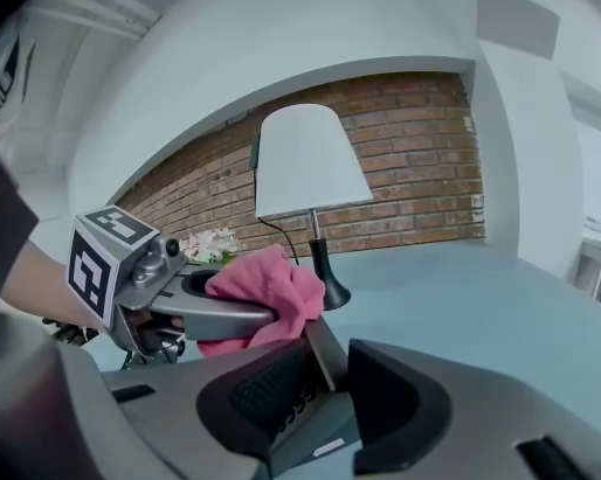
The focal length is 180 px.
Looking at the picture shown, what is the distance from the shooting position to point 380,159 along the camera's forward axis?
1.853 ft

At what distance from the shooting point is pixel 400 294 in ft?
1.005

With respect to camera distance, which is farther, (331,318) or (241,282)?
(331,318)

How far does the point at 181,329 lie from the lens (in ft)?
0.398

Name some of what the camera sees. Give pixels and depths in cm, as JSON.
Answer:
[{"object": "cloth", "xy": [269, 289], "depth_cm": 14.1}]

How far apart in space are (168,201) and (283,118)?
1.060 meters

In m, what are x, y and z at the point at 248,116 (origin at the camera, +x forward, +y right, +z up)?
(0.695, -0.244, 0.543)

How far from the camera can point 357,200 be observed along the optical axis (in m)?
0.239

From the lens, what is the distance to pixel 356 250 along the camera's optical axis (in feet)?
2.167

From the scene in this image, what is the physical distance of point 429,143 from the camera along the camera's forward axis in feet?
1.602

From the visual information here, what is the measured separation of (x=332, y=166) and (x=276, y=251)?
15.8 centimetres

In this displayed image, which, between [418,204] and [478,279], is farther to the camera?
[418,204]

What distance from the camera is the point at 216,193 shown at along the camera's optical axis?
2.723 feet

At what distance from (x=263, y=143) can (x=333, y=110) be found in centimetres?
48.3

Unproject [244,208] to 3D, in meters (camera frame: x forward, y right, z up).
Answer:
(0.792, -0.252, 0.142)

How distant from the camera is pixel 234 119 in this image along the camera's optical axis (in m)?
0.720

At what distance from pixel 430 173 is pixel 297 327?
680mm
